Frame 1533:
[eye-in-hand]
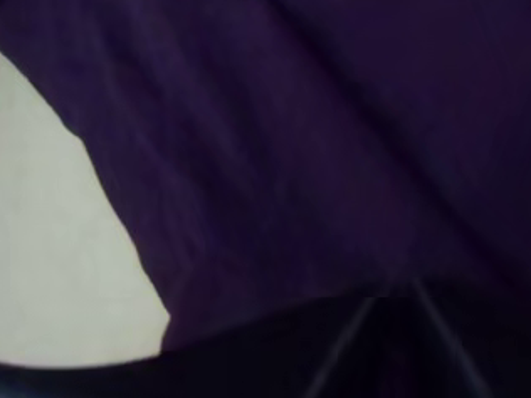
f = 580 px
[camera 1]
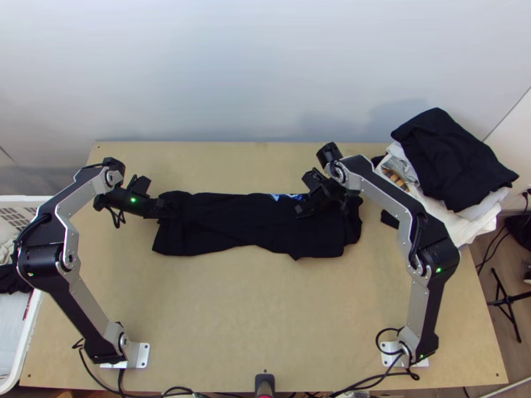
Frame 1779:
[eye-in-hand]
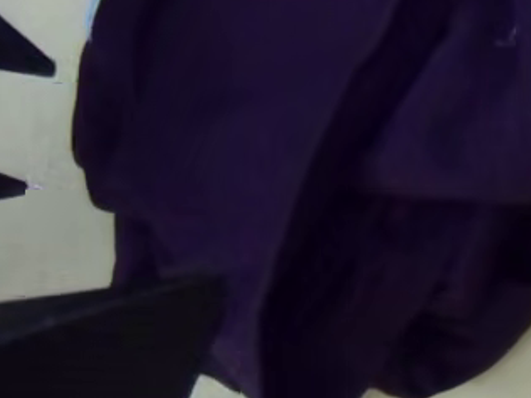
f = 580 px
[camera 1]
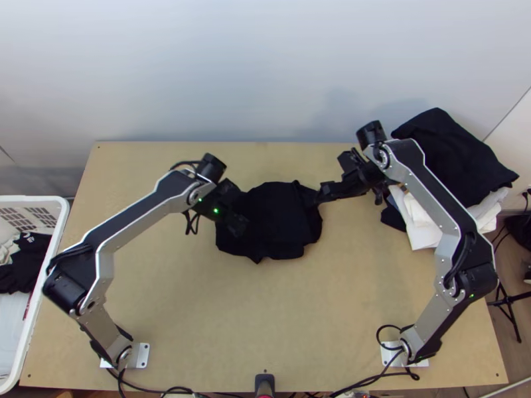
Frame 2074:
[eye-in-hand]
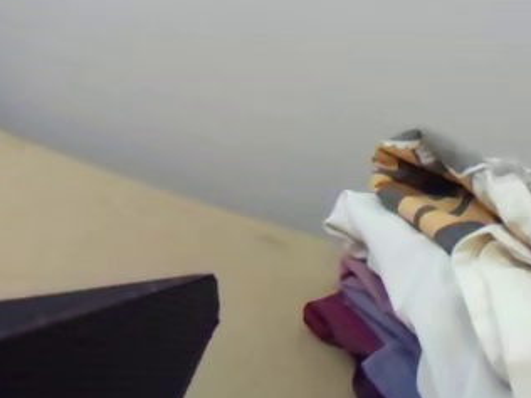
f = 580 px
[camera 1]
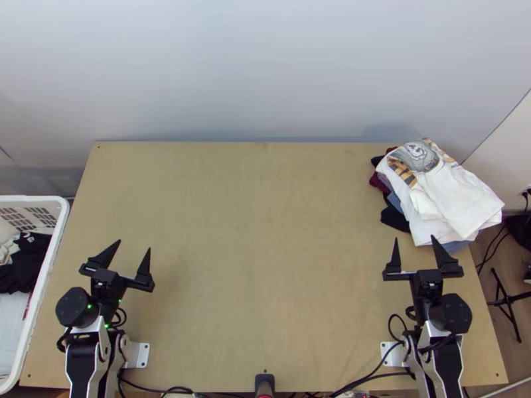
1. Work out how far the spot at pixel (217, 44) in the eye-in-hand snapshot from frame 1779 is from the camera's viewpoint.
26cm.
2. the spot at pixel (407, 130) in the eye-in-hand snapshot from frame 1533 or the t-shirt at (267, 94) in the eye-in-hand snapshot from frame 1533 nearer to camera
The spot at pixel (407, 130) in the eye-in-hand snapshot from frame 1533.
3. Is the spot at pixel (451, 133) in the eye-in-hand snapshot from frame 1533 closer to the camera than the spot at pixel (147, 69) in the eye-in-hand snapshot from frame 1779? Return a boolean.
True
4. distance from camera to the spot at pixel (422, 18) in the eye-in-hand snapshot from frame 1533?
12cm.
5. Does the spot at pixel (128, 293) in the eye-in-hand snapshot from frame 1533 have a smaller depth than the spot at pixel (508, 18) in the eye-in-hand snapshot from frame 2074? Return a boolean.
True
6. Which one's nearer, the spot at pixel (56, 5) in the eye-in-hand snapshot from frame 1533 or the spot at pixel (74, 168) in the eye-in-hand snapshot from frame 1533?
The spot at pixel (56, 5) in the eye-in-hand snapshot from frame 1533.
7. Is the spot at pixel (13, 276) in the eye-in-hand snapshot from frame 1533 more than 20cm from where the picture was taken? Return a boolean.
True
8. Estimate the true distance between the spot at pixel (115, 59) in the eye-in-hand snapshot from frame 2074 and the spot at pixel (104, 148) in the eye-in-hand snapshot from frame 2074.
10cm.
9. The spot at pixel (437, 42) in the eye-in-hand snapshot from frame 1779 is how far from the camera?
17cm.
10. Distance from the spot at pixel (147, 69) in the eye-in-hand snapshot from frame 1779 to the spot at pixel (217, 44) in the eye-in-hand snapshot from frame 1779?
5cm.
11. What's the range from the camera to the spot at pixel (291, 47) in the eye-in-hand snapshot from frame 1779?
22cm.
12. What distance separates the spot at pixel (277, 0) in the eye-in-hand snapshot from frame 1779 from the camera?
23cm.
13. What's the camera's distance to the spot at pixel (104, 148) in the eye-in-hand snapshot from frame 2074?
65cm.
